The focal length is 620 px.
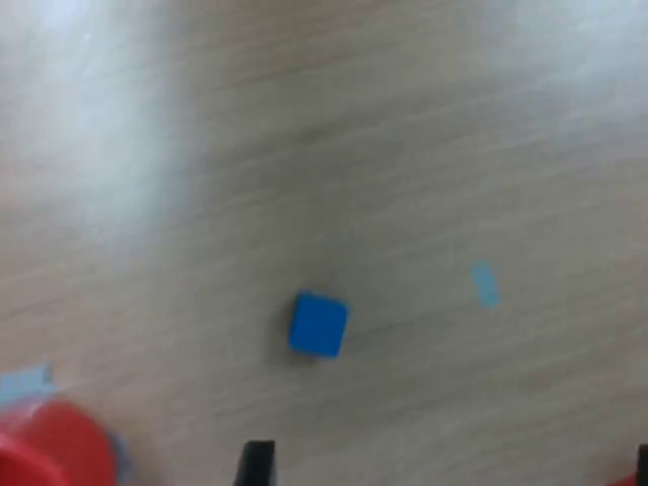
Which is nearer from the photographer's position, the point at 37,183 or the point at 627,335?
the point at 37,183

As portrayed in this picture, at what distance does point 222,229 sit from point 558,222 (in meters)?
0.184

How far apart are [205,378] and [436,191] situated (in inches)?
6.34

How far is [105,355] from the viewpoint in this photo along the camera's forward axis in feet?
1.081

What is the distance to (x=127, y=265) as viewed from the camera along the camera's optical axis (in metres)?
0.328

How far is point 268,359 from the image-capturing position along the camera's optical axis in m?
0.336

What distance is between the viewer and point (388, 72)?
0.332 meters

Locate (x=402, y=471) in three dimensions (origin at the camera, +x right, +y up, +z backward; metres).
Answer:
(0.044, -0.125, -0.344)

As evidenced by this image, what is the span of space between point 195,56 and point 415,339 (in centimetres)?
19.2

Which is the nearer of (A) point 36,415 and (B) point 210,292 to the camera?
(A) point 36,415

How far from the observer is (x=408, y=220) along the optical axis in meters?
0.337

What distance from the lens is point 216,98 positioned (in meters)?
0.326

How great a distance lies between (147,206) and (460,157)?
17.0 cm

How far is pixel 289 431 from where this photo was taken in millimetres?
339

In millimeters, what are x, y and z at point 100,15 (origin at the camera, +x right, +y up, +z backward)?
(-114, 117, -320)

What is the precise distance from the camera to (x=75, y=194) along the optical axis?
12.76 inches

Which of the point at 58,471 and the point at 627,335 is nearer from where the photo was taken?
the point at 58,471
